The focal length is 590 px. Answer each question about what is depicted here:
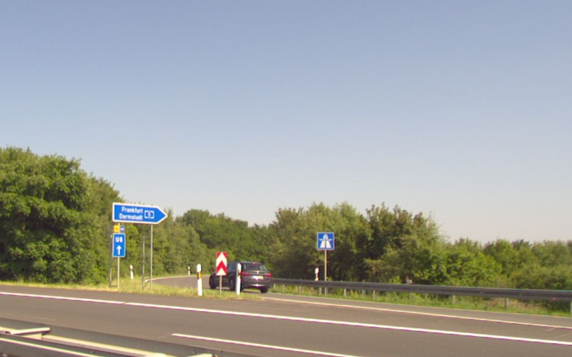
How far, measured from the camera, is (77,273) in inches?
1167

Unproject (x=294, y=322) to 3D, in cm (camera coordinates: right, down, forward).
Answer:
(19, 303, 1295)

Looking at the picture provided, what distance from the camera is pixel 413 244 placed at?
30.8 meters

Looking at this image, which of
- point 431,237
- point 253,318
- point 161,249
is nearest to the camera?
point 253,318

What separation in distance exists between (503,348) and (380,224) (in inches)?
1080

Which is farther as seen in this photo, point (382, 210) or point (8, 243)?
point (382, 210)

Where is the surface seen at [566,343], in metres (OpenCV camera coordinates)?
(4.67, 2.75, 11.06)

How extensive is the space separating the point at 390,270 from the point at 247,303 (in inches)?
613

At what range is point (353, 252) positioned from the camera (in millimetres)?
35024

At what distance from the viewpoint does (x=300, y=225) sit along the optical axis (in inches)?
1775

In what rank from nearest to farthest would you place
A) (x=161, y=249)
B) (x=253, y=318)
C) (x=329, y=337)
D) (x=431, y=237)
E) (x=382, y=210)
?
(x=329, y=337)
(x=253, y=318)
(x=431, y=237)
(x=382, y=210)
(x=161, y=249)

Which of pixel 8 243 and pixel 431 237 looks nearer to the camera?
pixel 8 243

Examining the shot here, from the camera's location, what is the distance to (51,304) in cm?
1611

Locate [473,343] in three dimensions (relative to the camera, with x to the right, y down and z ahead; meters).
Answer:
(3.14, 2.75, 10.79)

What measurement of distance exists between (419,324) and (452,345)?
2.77 metres

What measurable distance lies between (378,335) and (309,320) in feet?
7.96

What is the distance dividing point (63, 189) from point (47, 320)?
54.5ft

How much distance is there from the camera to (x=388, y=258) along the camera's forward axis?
3390 cm

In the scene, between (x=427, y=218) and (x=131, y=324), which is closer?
(x=131, y=324)

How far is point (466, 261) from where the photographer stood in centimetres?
2994

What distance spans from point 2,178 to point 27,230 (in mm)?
3865

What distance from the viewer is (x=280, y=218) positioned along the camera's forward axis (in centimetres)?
4885

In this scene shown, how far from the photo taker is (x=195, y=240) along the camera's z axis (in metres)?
76.9
